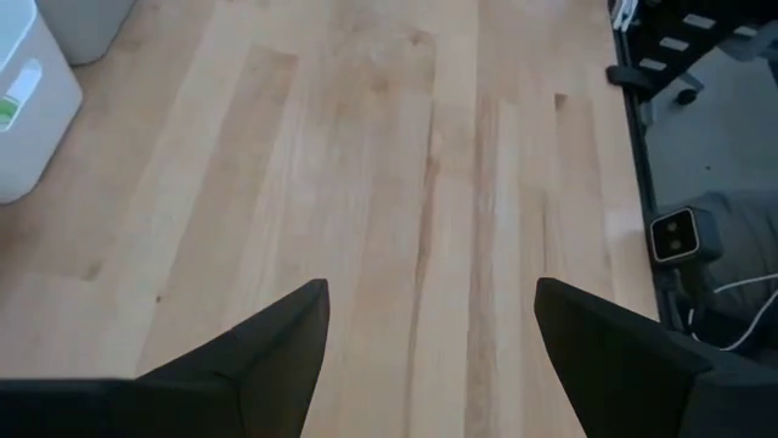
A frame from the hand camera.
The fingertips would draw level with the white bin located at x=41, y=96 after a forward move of 197 millimetres.
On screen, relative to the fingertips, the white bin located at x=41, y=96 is higher.
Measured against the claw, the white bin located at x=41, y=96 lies left.
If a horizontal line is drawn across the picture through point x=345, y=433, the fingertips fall above it.
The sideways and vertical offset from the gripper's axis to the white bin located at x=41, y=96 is 262 millimetres to the left and 45 millimetres up.
